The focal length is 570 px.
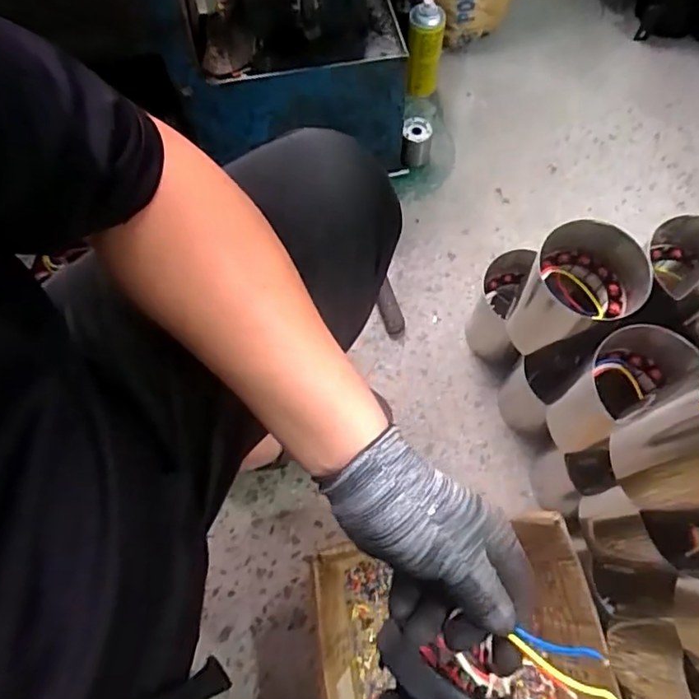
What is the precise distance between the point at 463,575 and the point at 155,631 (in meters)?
0.22

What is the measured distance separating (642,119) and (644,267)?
0.59 metres

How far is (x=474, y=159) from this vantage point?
1.02 meters

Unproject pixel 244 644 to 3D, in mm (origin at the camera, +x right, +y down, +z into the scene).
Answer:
(-132, 376, 771)

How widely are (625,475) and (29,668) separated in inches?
18.85

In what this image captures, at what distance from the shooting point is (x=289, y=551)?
0.81 meters

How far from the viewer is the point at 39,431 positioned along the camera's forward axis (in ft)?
1.00

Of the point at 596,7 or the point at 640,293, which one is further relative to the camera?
the point at 596,7

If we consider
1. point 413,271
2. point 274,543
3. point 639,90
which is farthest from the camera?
point 639,90

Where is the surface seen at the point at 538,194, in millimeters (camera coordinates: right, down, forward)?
(335, -275, 974)

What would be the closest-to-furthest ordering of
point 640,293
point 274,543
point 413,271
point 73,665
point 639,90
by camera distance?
point 73,665
point 640,293
point 274,543
point 413,271
point 639,90

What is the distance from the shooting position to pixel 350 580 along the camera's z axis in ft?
2.53

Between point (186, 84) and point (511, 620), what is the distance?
0.72 metres

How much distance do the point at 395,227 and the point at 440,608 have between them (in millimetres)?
287

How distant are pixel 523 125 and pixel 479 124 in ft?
0.27

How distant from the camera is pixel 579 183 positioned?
969 mm

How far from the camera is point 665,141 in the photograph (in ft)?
3.35

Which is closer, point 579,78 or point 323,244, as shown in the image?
point 323,244

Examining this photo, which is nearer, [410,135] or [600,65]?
[410,135]

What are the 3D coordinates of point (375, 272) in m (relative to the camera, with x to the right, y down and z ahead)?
(0.023, -0.069, 0.499)

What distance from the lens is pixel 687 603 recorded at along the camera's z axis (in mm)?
501

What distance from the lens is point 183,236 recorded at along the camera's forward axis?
1.151 feet

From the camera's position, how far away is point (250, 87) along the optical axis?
2.485 ft
